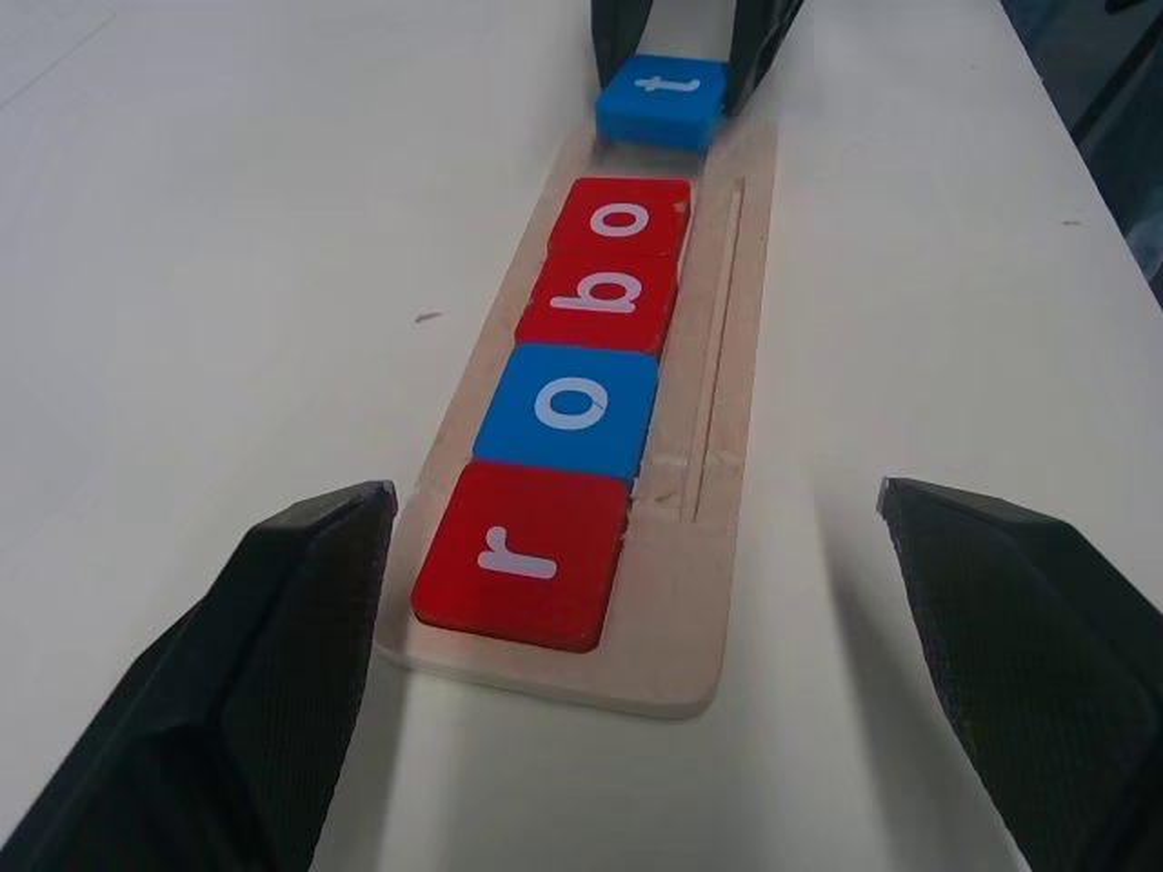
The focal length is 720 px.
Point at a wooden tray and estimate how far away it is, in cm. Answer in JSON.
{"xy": [656, 662], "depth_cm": 10.5}
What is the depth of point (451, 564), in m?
0.108
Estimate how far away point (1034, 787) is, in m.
0.070
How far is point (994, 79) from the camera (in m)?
0.220
